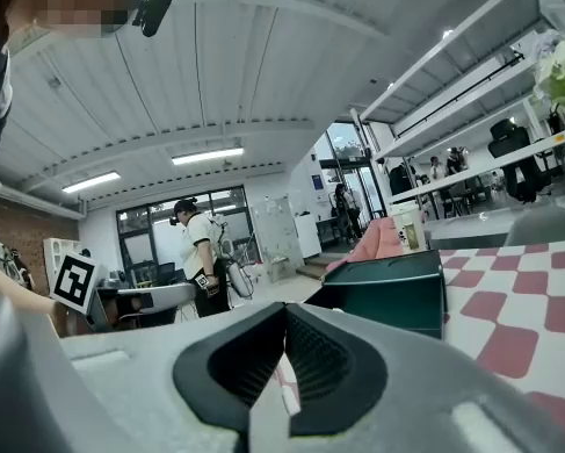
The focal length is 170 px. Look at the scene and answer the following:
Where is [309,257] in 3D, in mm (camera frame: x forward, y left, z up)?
(4286, -657, -766)

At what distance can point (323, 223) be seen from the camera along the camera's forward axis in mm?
4842

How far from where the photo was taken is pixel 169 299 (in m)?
0.20

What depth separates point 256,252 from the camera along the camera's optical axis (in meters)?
4.52

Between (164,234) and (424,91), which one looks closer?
(424,91)

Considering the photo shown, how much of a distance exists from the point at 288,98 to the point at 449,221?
8.611 ft

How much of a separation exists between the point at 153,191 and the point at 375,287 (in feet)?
16.35

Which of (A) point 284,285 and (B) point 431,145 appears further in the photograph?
(A) point 284,285

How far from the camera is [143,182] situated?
137.19 inches

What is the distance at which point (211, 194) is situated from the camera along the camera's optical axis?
443.4 cm

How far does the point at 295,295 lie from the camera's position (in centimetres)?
276.5

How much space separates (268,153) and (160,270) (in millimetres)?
3745

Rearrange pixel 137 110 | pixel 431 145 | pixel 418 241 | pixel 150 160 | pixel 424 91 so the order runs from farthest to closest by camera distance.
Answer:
1. pixel 150 160
2. pixel 137 110
3. pixel 431 145
4. pixel 424 91
5. pixel 418 241

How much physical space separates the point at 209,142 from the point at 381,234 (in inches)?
122.57

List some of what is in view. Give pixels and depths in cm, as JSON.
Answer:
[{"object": "box", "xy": [391, 290], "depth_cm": 28.5}]

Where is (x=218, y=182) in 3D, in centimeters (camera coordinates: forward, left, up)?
(436.4, 167.6, 112.8)

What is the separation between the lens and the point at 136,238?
382.6 cm

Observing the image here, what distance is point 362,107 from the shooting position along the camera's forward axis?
5.63 metres
